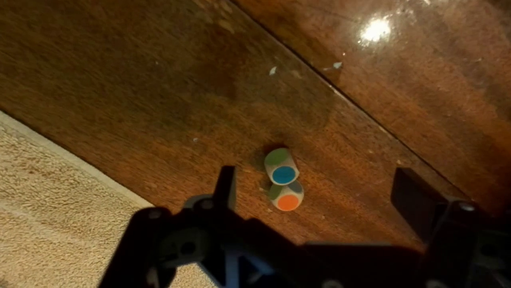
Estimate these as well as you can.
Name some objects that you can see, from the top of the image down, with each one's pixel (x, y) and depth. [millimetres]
wooden dice: [281, 168], 201 mm
wooden dice: [288, 197], 215 mm
beige carpet: [62, 220], 235 mm

